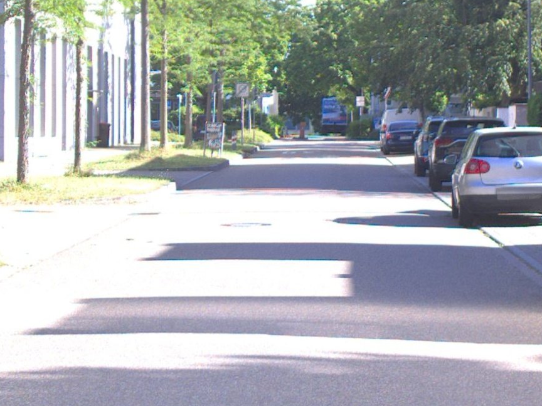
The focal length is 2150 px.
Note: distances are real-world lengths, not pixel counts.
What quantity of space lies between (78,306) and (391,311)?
99.6 inches

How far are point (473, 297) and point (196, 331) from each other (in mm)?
3997

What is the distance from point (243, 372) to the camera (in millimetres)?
12954

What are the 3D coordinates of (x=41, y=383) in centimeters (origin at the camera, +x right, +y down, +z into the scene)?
(-132, 103, 1232)

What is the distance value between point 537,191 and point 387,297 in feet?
45.3

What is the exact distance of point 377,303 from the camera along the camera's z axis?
698 inches

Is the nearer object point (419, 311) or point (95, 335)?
point (95, 335)

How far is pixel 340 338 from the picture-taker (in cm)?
1488

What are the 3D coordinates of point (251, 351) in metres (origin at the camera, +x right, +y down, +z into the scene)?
(-0.13, 0.96, 14.07)

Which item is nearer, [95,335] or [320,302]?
[95,335]

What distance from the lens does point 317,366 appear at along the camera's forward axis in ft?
43.4

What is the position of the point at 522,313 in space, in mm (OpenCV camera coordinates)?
(1999, 876, 17245)

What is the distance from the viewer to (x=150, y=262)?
22.6m

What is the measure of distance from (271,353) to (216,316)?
2569mm

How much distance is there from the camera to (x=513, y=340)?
49.7 ft

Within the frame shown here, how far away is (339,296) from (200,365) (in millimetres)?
5141

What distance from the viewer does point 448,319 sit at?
54.5 feet

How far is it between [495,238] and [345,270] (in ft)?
21.5

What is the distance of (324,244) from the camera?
2565 centimetres

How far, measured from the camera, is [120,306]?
17.4 meters

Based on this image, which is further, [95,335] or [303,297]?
[303,297]
